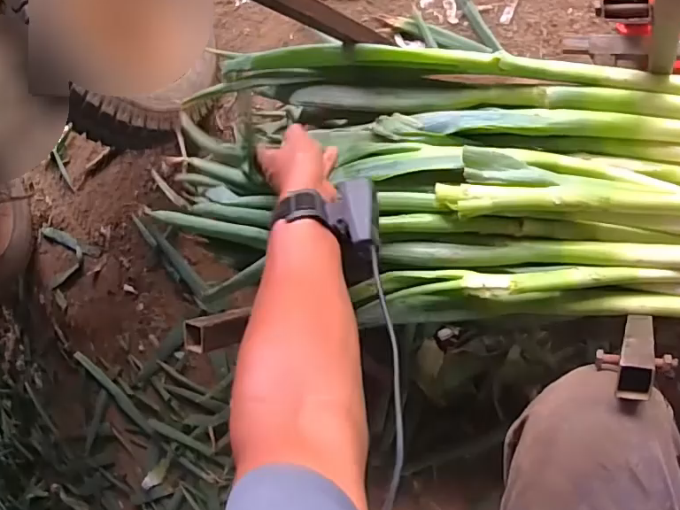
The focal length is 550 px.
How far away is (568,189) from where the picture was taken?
474 mm

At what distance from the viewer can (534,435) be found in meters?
0.365

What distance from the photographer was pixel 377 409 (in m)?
0.847

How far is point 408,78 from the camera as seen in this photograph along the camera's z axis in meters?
0.618

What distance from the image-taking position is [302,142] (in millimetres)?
552

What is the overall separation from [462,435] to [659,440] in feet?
1.640

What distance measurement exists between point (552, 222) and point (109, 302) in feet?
3.557

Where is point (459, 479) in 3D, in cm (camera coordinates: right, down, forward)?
(17.3, 36.3, 80.5)

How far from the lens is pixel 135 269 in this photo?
118.8cm

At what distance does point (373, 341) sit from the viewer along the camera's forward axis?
86.1cm

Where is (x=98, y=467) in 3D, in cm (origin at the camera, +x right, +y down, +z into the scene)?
(-68.1, 56.6, 128.8)

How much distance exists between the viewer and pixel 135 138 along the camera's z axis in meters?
0.834

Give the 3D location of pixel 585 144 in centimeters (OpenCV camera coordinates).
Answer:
(25.4, -11.5, 51.7)

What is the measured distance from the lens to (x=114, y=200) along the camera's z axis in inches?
49.00
